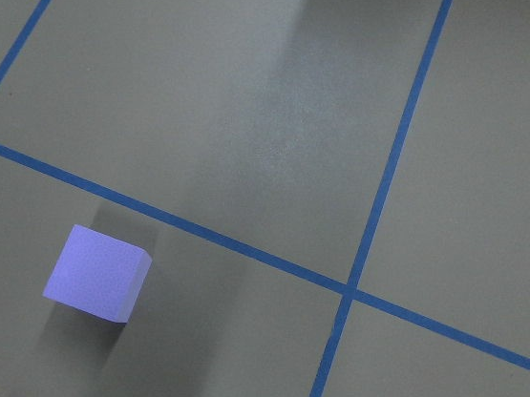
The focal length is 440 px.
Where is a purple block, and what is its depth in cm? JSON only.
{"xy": [100, 270], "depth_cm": 34.7}
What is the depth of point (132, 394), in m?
0.381
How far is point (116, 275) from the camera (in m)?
0.346
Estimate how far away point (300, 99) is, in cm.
45.8
